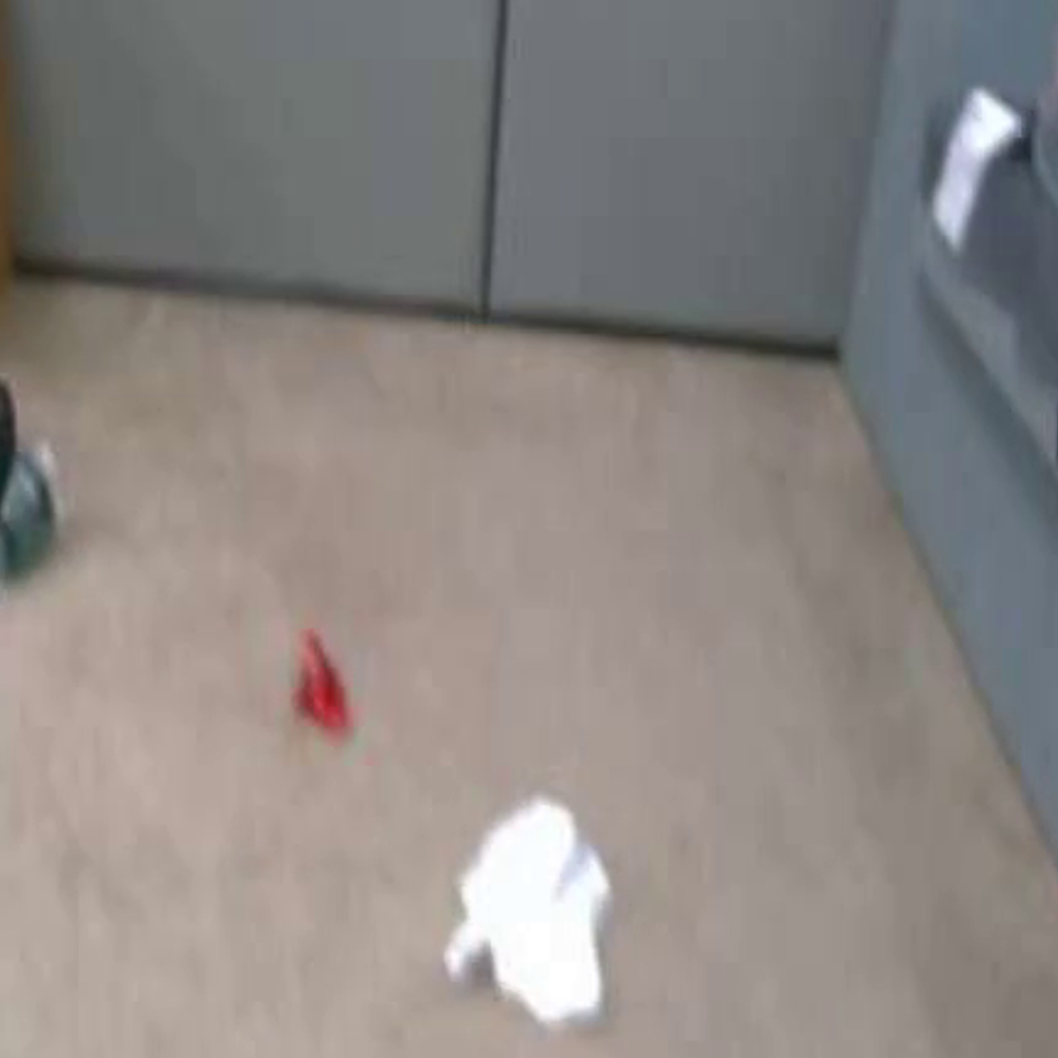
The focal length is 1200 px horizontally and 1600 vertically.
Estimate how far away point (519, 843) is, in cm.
72.6
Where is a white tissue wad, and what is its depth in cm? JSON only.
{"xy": [533, 887], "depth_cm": 69.9}
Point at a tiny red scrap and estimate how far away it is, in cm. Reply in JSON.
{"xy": [322, 695], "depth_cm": 86.3}
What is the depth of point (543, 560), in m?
1.024
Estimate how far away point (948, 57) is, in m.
1.098
